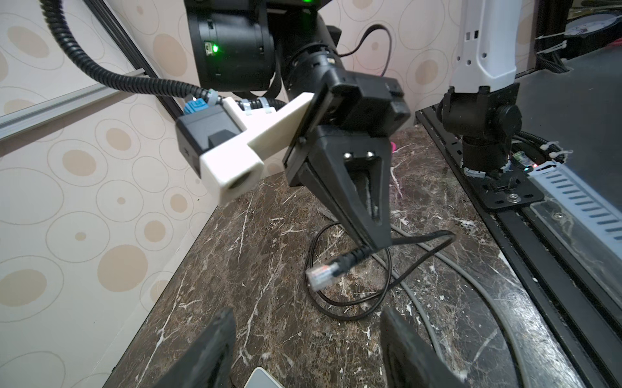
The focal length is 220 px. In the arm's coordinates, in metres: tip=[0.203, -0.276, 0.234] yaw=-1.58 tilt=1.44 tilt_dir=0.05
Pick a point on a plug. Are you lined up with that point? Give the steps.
Plug: pixel (323, 274)
Spot straight below the gripper: below the picture
Offset right in the picture ≈ 0.004 m
Offset up in the picture ≈ 0.031 m
Picture right, in the arm's axes = (cos(yaw), sin(yaw)) = (cos(-1.58), sin(-1.58)) = (-0.009, -1.000)
Picture up, in the arm's axes = (-sin(yaw), cos(yaw)) = (1.000, -0.009)
Move = offset right * picture right + offset up * picture up = 0.004 * (-0.009, -1.000) + 0.031 * (1.000, -0.009) = (0.031, -0.004) m
New position = tip + move = (0.203, -0.276) + (0.031, -0.004) = (0.234, -0.280) m
Length of the move = sqrt(0.031^2 + (-0.004)^2) = 0.031 m
Lined up (within 0.02 m)? 0.031 >= 0.02, so no
